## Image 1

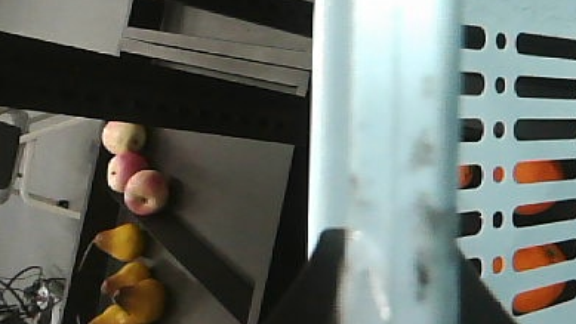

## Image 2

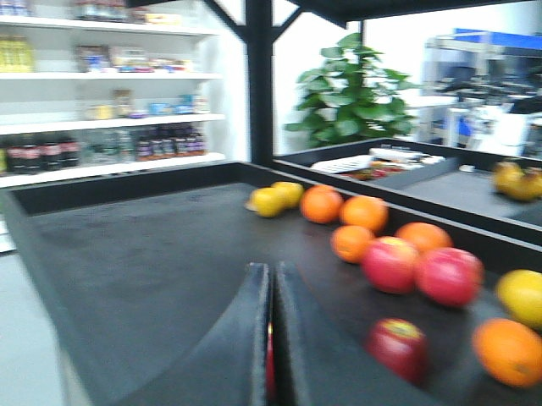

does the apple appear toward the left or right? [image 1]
Left.
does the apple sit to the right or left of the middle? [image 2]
Right.
